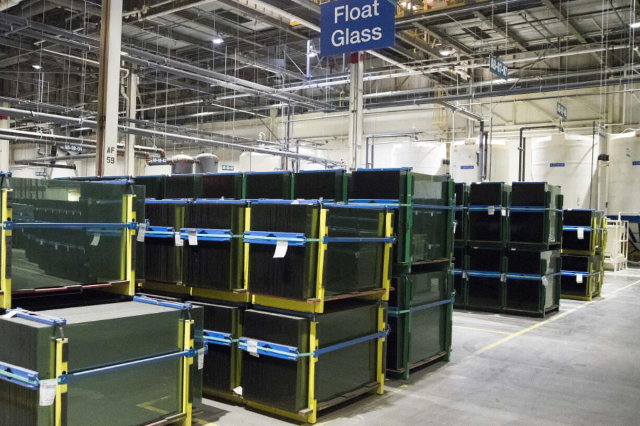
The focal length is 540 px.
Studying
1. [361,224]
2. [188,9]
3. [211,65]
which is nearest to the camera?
[361,224]

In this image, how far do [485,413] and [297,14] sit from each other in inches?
392

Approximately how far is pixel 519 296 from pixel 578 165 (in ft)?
26.5

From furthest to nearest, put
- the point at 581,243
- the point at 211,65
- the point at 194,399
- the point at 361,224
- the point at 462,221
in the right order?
the point at 211,65
the point at 581,243
the point at 462,221
the point at 361,224
the point at 194,399

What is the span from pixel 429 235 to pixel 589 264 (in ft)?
24.6

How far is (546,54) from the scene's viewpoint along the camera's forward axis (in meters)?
18.4

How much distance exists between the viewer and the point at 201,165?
1655 cm

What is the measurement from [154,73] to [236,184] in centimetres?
1442

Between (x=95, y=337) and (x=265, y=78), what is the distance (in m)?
19.5

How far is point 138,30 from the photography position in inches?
666

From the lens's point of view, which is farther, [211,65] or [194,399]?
[211,65]

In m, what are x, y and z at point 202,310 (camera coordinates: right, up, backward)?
(-1.02, -0.85, -4.71)

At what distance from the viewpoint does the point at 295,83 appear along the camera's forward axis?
63.1ft

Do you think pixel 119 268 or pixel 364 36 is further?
pixel 364 36

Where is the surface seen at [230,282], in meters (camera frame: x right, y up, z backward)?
(-0.90, -0.70, -5.45)

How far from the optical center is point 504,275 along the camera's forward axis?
10625mm

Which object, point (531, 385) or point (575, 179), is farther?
point (575, 179)

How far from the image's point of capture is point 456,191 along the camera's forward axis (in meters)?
10.7

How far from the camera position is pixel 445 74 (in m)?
20.2

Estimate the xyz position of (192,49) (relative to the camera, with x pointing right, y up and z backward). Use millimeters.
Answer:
(-4487, 5768, -19062)

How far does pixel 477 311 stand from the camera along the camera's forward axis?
11000 millimetres

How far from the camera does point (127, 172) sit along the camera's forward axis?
15680 mm

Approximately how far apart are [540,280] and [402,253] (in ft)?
16.9
